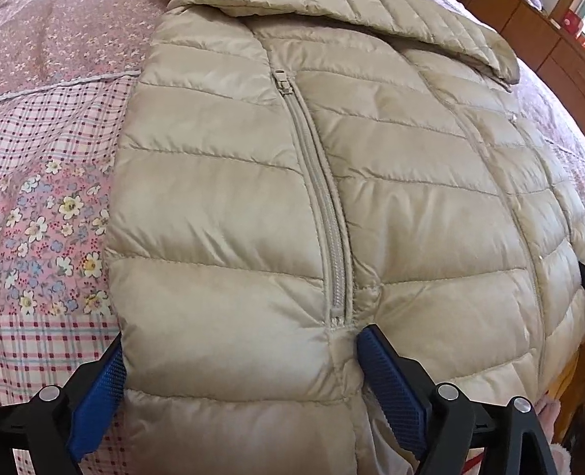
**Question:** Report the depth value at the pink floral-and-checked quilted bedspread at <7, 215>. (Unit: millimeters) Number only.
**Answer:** 89

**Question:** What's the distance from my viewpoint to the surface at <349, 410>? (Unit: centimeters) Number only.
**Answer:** 9.1

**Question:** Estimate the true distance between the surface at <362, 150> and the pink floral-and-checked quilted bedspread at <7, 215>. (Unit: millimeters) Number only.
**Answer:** 168

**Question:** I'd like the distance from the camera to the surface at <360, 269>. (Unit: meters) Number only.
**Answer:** 0.113

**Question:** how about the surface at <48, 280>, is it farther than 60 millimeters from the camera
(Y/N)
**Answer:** Y

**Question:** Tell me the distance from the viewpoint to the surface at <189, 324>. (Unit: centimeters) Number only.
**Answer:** 8.3

